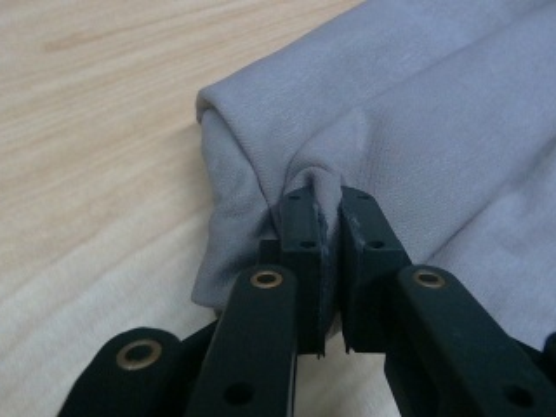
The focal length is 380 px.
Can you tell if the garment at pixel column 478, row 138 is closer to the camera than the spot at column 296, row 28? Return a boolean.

True

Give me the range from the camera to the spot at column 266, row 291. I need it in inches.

2.7 inches

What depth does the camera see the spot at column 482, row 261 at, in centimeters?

9.9 centimeters

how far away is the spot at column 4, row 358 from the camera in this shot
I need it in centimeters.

10.3 centimeters

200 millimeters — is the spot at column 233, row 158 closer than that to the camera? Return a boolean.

True

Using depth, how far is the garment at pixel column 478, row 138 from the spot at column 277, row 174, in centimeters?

7.0 centimeters

